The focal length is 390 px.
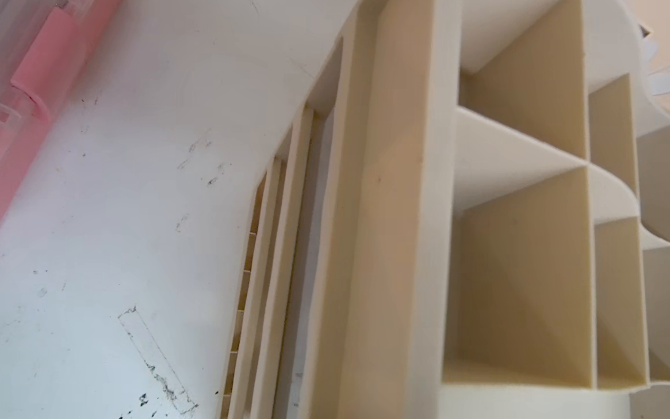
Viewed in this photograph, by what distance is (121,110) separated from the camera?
1.056ft

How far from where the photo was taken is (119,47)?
330mm

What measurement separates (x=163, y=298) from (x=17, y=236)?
0.10 metres

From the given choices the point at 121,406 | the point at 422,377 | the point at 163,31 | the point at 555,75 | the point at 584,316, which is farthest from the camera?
the point at 163,31

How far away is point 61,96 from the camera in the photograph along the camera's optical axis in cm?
26.9

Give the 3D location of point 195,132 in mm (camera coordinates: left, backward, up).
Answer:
(113, -339, 59)

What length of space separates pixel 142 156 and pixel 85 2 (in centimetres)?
10.2

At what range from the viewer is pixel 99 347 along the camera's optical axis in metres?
0.28

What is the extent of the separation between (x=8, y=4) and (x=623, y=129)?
0.987 feet

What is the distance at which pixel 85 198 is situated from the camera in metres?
0.30

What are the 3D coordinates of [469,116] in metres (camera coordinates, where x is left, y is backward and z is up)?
(-0.036, -0.101, 0.023)

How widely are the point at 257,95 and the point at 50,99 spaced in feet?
0.52

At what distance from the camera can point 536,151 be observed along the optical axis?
11.5 cm

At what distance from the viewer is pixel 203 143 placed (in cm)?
34.0

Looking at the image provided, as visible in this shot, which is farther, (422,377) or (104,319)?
(104,319)

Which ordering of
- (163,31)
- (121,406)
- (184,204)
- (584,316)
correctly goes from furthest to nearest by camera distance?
(163,31) > (184,204) > (121,406) > (584,316)

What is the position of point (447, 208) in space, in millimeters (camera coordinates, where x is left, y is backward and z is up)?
(-23, -76, 0)

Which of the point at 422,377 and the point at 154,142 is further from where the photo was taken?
the point at 154,142

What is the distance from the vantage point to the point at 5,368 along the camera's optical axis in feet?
0.87

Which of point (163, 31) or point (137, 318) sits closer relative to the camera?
point (137, 318)

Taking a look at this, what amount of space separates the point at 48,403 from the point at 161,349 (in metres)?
0.07

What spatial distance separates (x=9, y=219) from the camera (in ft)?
0.93
